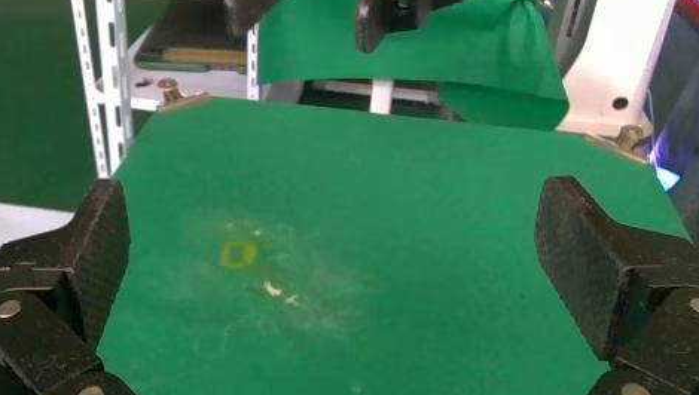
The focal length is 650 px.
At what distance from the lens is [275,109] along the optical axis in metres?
0.828

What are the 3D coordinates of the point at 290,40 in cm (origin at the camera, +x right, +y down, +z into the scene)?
(-14.5, -38.3, 155.1)

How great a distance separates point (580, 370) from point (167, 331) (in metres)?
0.335

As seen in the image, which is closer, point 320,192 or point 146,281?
point 146,281

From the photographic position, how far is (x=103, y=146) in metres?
1.853

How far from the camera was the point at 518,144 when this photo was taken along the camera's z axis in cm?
82.3

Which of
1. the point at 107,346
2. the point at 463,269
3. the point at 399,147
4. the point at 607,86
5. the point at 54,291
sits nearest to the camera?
the point at 54,291

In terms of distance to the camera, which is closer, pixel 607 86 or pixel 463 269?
pixel 463 269

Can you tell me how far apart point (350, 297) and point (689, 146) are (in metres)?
1.939

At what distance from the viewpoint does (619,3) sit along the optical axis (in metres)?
1.822

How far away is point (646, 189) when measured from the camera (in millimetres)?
780

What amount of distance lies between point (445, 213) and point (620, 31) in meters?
1.420

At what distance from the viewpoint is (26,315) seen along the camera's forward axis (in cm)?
10.2

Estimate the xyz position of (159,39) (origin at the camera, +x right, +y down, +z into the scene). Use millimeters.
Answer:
(-558, -466, 1832)

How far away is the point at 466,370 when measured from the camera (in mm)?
533

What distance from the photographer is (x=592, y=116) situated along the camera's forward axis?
2.008 m

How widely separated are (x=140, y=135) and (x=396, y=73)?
3.072ft

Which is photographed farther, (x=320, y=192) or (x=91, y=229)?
(x=320, y=192)

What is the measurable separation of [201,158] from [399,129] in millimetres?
251

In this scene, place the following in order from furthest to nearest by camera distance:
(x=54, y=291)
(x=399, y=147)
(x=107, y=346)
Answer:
(x=399, y=147) > (x=107, y=346) > (x=54, y=291)

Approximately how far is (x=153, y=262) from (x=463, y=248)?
0.296 metres

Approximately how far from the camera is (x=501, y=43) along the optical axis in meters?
1.429

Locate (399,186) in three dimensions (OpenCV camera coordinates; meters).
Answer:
(0.053, -0.013, 0.722)
